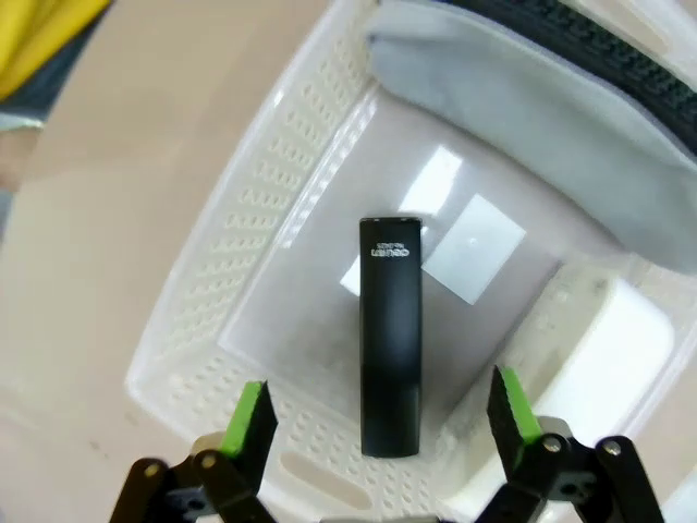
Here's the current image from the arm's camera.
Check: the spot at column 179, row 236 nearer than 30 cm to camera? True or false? True.
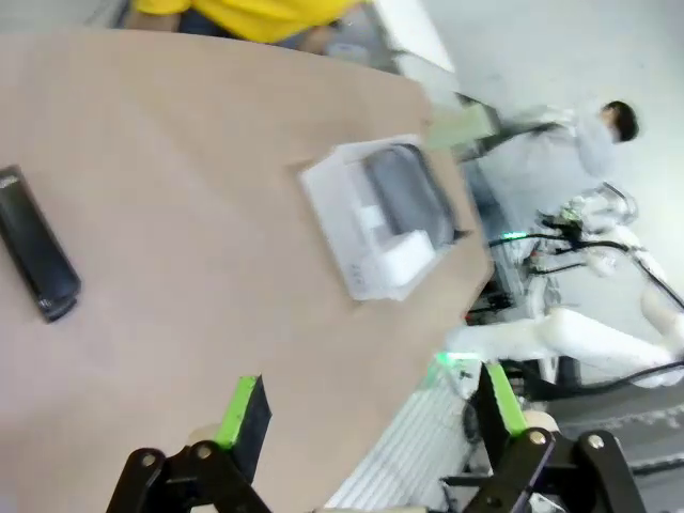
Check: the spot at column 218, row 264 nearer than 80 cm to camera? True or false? True.
